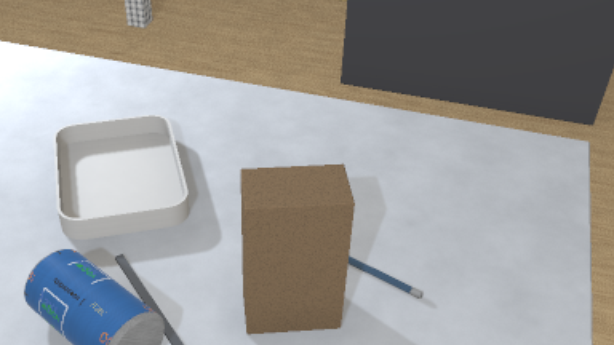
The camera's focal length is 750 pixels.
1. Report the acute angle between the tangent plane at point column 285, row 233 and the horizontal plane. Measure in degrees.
Approximately 90 degrees.
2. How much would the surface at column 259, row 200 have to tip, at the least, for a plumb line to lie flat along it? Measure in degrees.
Approximately 88 degrees.
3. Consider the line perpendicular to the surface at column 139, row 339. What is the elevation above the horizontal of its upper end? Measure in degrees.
Approximately 0 degrees.
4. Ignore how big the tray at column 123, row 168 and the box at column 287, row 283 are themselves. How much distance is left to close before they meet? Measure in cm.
Approximately 12 centimetres.
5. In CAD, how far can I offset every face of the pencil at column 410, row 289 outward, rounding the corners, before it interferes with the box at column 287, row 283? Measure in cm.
Approximately 4 centimetres.
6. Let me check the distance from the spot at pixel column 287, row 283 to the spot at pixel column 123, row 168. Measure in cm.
Approximately 31 centimetres.
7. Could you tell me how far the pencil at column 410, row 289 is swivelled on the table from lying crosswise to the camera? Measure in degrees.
Approximately 34 degrees.
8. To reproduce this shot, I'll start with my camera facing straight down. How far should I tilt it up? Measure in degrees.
Approximately 53 degrees.
